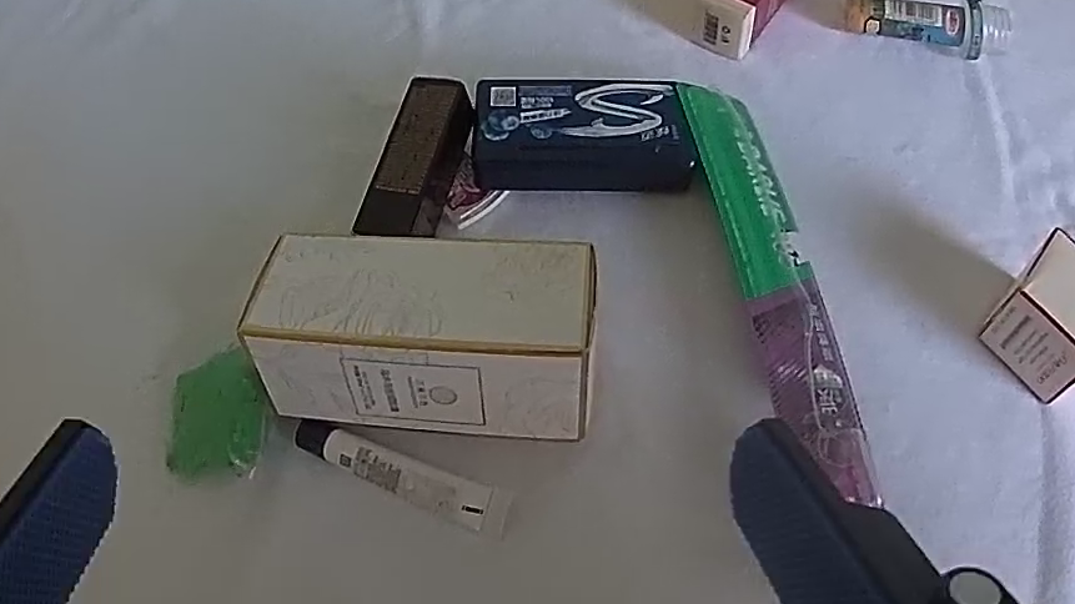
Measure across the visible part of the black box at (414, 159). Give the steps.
Physical span ≈ 3.0 cm
Edge pixels: (383, 148), (456, 175)
Span in the image = √((456 − 383)² + (175 − 148)²) = 78 px
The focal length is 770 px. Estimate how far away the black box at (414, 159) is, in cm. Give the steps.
Distance from the camera = focal length × physical span / span in the image = 770 × 3.0 / 78 = 29.6 cm
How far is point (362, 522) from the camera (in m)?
0.253
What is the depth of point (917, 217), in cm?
27.7
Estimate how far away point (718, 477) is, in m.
0.239
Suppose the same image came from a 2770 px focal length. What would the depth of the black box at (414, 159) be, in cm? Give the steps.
Distance from the camera = focal length × physical span / span in the image = 2770 × 3.0 / 78 = 106.5 cm
